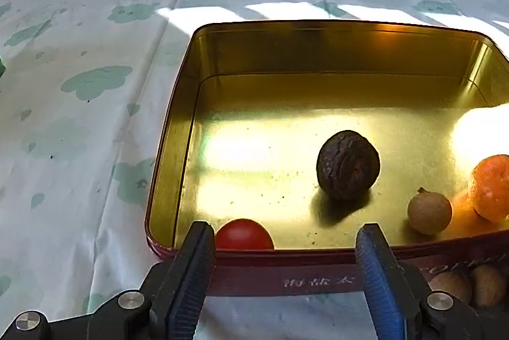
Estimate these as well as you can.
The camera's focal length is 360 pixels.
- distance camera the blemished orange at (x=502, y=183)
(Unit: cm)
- 17.7 cm.
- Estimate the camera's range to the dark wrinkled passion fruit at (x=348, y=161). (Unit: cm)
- 19.0 cm.
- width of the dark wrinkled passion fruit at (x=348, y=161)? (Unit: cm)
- 3.7 cm.
